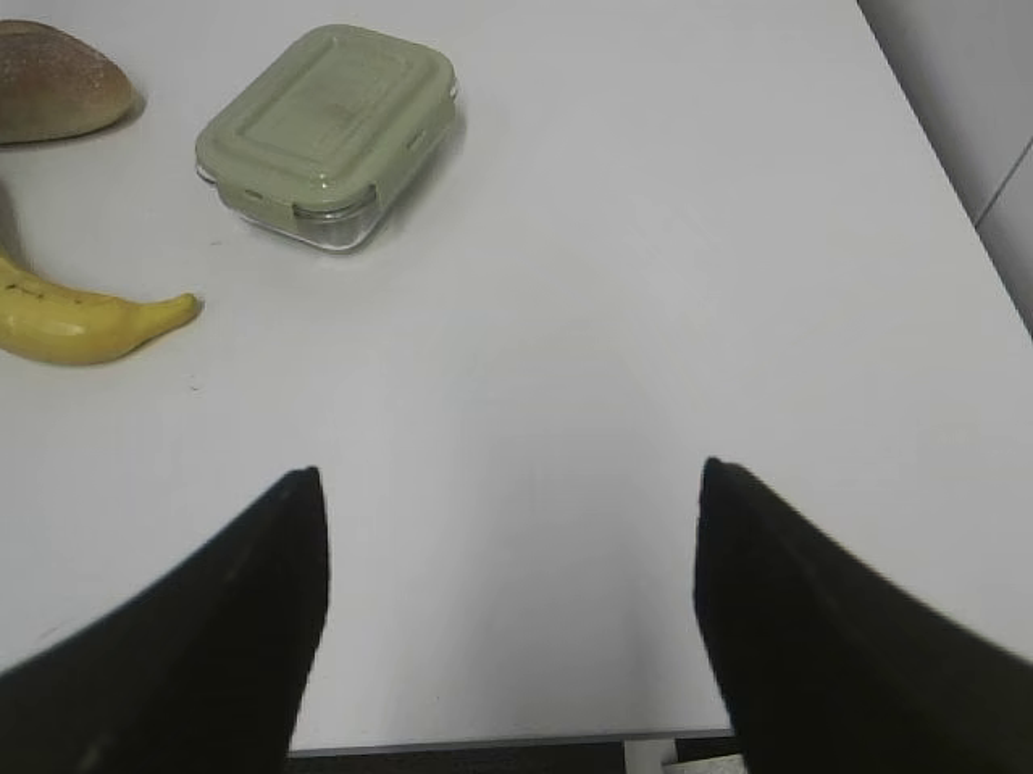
The real width of the lunch box is roughly 11 cm.
From the viewpoint of this photo, the lunch box is 42 cm away.
